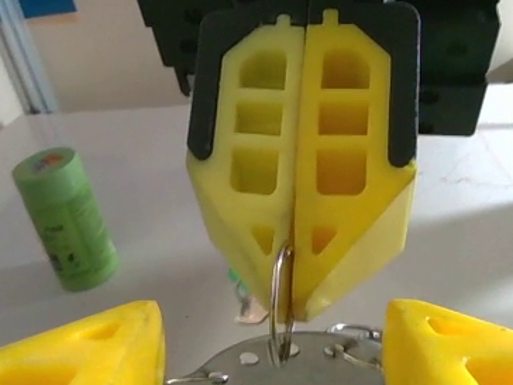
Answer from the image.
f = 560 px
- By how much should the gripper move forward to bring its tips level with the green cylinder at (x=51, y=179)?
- 10.8in.
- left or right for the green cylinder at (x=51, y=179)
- Left.
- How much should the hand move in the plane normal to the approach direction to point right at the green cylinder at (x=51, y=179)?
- Left: 6.2in, then down: 5.5in.
